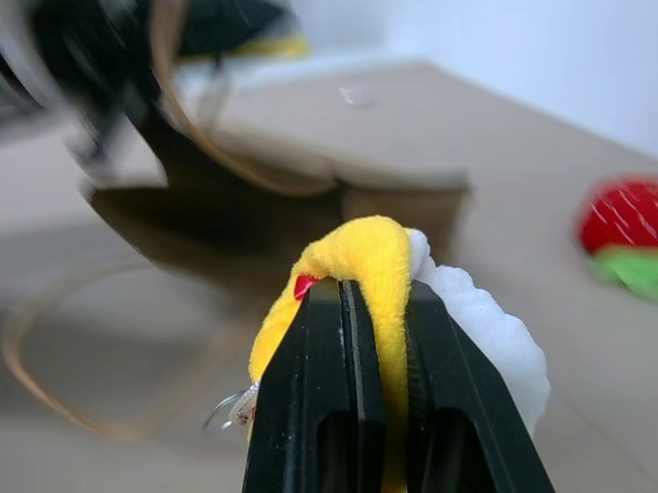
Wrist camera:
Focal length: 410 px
- Let me know the depth of the spot at 501,339. [cm] Roughly is fine.
- Maybe 9cm.
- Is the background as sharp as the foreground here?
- No, the background is noticeably blurred while the foreground is much sharper.
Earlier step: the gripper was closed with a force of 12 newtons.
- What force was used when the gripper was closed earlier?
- 12 newtons
- what is distance between the spot at 419,299 and the spot at 389,254
[cm] Roughly is fine.
- I get 1cm.
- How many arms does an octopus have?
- Eight arms
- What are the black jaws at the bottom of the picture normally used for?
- They are used for gripping and holding objects.
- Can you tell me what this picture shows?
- Black gripper jaws are holding a soft yellow and white item above a pale surface, with a blurry brown object with loop-like handles behind and a red and green item off to the right.
- Tell me the distance from the camera to the point at 386,281. [cm] Roughly is fine.
- Somewhere near 7cm.
